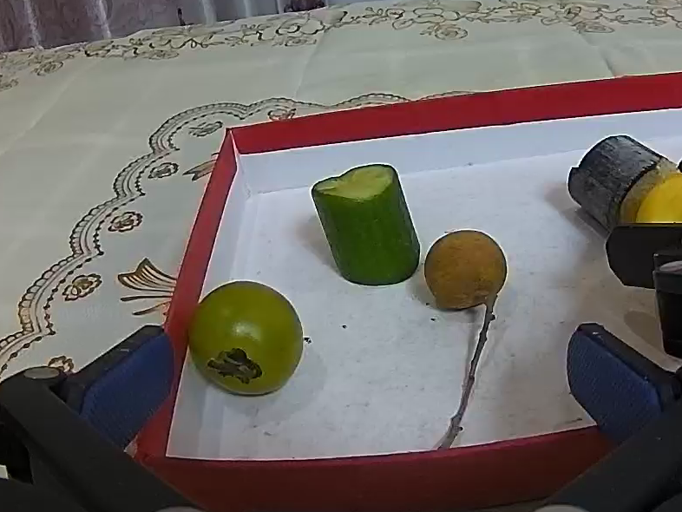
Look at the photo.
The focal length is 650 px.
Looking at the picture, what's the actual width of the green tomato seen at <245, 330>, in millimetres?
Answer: about 34 millimetres
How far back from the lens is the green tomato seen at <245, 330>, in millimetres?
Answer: about 179 millimetres
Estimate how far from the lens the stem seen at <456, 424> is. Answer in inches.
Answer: about 6.9 inches
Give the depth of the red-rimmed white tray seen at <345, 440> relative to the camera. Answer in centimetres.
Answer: about 17.5 centimetres
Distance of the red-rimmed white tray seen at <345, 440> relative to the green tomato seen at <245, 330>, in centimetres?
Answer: about 4.3 centimetres
